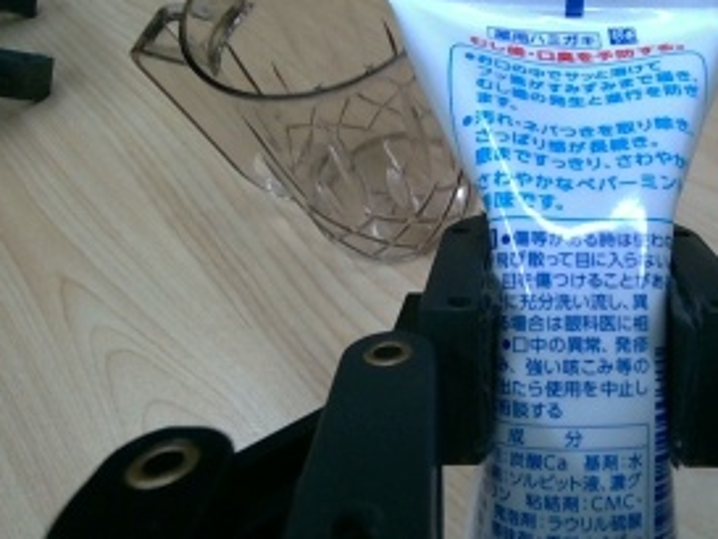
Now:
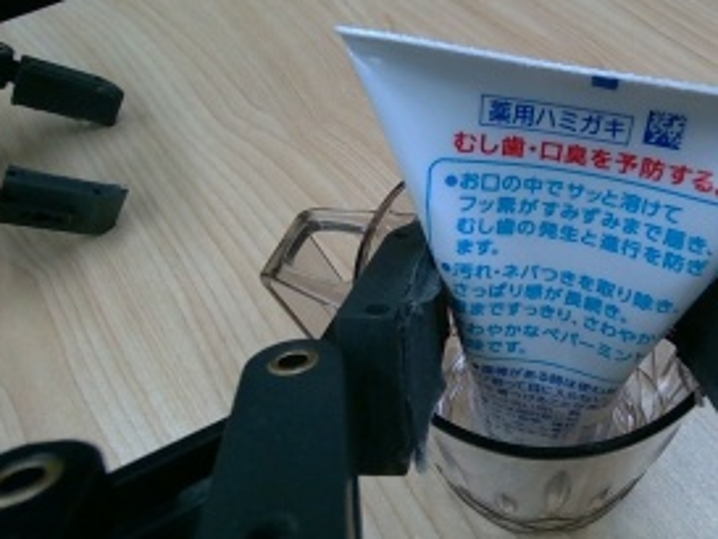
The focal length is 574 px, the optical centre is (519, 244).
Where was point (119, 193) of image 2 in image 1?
[46, 61]
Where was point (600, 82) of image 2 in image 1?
moved
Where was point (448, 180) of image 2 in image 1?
moved
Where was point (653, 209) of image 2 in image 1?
moved
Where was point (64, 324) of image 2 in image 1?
[22, 170]
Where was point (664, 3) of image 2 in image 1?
out of view
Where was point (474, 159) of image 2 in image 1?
moved
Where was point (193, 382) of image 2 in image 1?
[133, 196]
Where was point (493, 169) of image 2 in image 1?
moved
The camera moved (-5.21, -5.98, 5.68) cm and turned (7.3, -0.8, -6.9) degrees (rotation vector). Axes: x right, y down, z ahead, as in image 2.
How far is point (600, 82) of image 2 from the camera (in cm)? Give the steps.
Same point in image 1: it moved, so can't triangulate
Estimated depth ≈ 6.1 cm
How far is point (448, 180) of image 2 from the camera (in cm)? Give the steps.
Same point in image 1: it moved, so can't triangulate
Estimated depth ≈ 7.2 cm
